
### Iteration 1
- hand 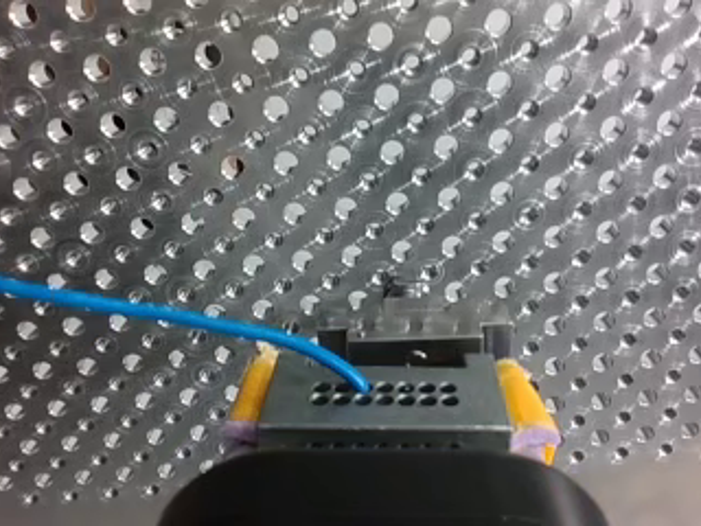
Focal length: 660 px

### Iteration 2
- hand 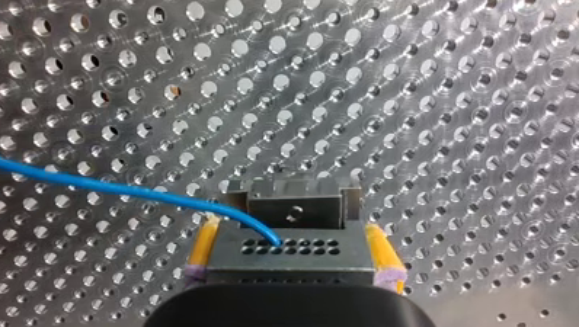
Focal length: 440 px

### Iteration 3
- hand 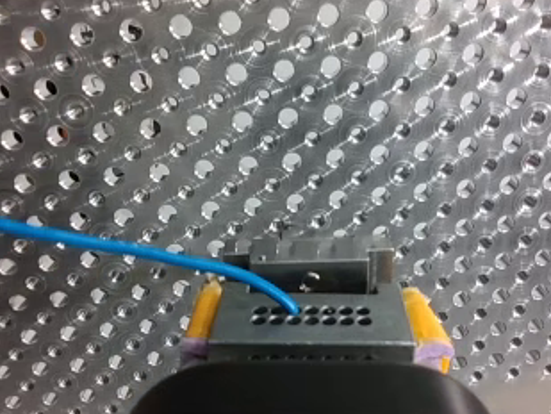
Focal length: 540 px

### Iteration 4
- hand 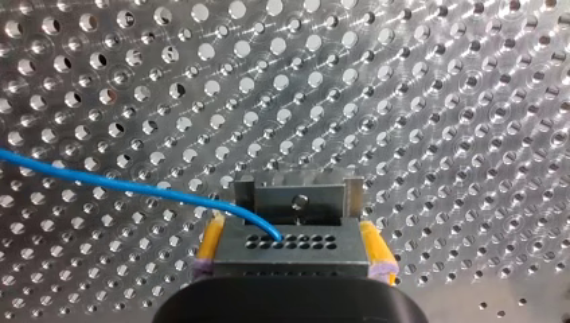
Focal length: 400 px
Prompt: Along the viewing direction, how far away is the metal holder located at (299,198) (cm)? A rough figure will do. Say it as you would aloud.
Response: Twelve centimetres

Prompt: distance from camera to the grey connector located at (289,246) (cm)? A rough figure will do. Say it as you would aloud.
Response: Eleven centimetres

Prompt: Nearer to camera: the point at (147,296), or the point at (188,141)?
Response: The point at (188,141)

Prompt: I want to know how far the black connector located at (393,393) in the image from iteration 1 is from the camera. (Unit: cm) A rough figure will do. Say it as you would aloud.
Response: Twelve centimetres

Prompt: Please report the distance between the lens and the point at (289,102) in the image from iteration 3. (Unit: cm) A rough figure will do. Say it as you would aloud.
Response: Twenty-three centimetres

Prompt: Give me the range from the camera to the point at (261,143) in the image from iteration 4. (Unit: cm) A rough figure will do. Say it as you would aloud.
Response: Twenty-four centimetres

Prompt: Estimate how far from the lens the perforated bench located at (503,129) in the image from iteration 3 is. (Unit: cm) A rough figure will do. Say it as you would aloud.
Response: Twenty-three centimetres

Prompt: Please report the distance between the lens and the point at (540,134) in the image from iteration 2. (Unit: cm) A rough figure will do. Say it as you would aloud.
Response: Twenty-five centimetres

